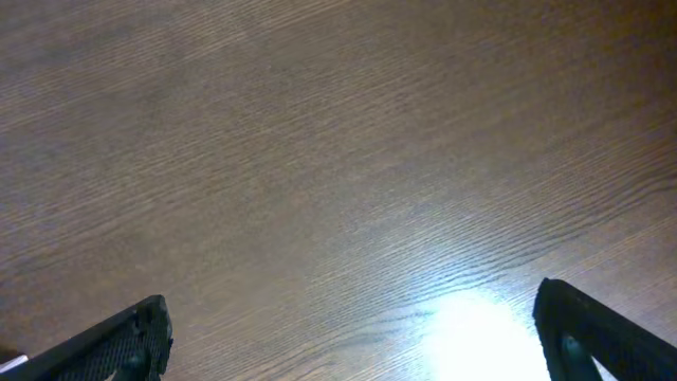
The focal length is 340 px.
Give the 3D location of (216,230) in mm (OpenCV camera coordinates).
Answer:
(-95, 33, 274)

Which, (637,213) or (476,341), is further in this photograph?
(637,213)

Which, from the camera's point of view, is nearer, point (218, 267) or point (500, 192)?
point (218, 267)

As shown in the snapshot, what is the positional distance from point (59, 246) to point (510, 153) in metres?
0.38

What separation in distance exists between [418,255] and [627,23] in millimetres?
304

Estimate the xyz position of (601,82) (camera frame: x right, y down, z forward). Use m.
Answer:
(0.254, -0.102, 0.324)

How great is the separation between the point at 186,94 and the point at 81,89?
0.252 feet

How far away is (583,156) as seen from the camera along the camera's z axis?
322 millimetres

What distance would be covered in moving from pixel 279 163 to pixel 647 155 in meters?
0.35

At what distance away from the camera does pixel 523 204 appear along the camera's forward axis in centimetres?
31.3

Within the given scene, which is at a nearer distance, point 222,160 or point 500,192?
point 222,160

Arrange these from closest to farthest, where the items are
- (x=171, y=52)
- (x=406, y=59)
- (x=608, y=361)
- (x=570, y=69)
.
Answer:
(x=608, y=361) → (x=171, y=52) → (x=406, y=59) → (x=570, y=69)

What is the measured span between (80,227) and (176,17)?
0.18 m

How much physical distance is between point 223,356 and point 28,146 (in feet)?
0.72

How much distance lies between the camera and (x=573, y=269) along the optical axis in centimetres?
32.1

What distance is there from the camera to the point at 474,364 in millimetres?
307

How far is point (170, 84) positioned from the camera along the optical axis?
269 millimetres

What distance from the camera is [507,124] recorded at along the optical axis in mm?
311

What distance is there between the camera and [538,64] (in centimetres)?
31.5

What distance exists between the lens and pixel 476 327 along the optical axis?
307mm

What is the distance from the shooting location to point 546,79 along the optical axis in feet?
1.04

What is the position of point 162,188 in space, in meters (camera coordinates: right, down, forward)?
(-0.136, 0.000, 0.268)

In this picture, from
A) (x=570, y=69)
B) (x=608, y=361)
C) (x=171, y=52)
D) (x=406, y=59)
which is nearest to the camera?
(x=608, y=361)
